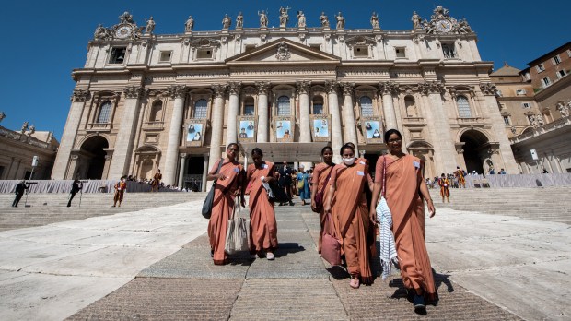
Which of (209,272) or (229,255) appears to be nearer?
(209,272)

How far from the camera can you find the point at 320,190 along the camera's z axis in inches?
137

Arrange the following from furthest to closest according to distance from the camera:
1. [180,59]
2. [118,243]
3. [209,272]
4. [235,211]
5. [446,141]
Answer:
[180,59] > [446,141] > [118,243] > [235,211] > [209,272]

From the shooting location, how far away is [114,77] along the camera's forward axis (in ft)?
83.8

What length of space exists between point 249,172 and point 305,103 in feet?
66.9

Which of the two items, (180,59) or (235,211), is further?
(180,59)

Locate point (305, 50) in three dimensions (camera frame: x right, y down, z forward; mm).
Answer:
(2140, -11893, 24344)

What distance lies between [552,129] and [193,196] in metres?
30.7

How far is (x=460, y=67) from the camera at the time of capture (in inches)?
990

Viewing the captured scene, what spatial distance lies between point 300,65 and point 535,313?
25289mm

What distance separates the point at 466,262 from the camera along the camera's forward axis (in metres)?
3.00

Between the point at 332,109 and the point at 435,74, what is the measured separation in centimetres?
1223

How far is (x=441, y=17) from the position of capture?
28141 mm

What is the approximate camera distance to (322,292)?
2152 millimetres

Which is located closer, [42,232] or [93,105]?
[42,232]

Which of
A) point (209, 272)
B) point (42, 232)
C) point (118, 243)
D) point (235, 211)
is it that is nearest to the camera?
point (209, 272)

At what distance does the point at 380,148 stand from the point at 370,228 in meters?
21.9

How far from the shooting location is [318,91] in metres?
24.3

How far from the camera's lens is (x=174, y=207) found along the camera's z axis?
10.6 metres

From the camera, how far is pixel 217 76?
2505 cm

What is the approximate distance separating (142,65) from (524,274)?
31.2 m

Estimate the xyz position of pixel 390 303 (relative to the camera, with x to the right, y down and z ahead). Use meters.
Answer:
(0.92, 1.25, 1.97)

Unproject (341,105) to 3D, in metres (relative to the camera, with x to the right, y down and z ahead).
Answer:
(5.95, -5.85, 24.06)
